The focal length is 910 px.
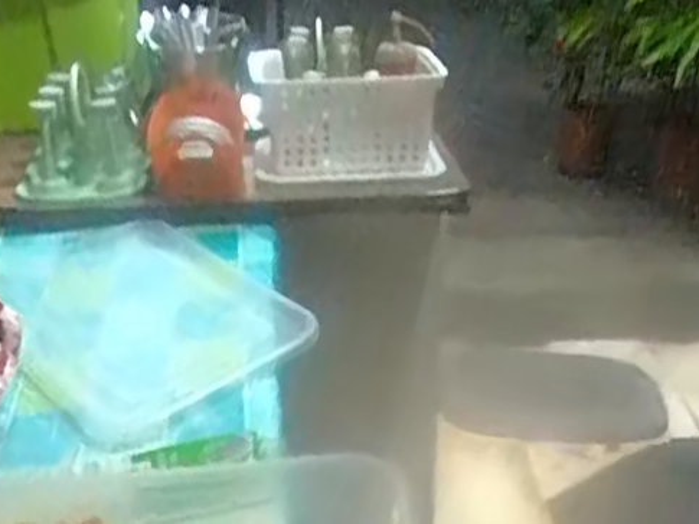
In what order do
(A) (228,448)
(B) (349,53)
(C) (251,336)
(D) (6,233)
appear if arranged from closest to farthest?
(A) (228,448) → (C) (251,336) → (D) (6,233) → (B) (349,53)

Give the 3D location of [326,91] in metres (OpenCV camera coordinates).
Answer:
(-0.027, -0.202, 1.072)

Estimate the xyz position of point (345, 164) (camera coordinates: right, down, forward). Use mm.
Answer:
(-6, -125, 1164)

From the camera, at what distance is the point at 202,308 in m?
0.96

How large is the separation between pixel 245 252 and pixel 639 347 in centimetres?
127.7

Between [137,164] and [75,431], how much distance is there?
0.40 meters

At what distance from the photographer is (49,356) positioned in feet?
2.94

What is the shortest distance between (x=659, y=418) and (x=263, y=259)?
1178 mm

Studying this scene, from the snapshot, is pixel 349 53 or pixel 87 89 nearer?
pixel 87 89

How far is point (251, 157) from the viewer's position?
1.23 metres

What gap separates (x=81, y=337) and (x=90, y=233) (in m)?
0.24

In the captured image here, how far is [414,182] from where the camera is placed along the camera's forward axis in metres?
1.19

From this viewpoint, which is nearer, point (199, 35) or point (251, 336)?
point (251, 336)

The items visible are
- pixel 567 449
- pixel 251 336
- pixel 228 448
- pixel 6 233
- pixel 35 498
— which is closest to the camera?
pixel 35 498

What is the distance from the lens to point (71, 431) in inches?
32.31

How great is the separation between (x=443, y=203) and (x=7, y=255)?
0.56 metres

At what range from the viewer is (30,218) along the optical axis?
44.78 inches

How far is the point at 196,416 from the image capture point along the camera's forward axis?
0.81 m

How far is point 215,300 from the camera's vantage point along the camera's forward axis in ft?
3.19

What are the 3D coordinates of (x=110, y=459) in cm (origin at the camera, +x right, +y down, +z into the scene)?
(-19.9, 16.5, 75.5)

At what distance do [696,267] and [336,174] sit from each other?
76.22 inches

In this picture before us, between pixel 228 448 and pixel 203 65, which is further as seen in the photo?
pixel 203 65

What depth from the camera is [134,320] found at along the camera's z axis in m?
0.93
